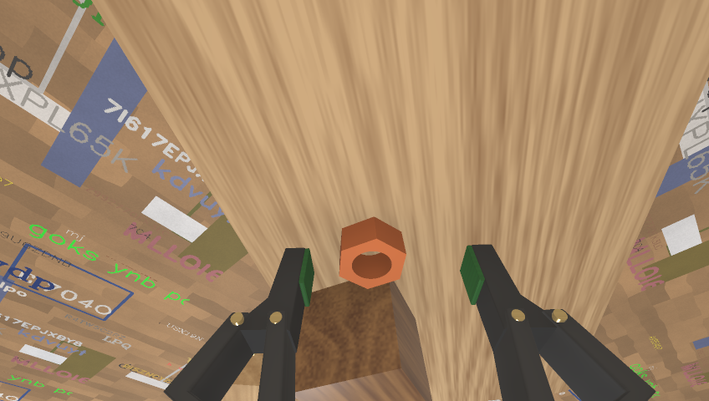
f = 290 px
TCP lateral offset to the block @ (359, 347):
left by 1.3 cm
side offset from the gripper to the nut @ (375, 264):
left by 0.5 cm
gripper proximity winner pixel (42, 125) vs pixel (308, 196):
pixel (308, 196)
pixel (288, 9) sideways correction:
left by 3.9 cm
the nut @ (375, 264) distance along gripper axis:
0.8 cm
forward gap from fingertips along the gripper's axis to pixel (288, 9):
2.1 cm
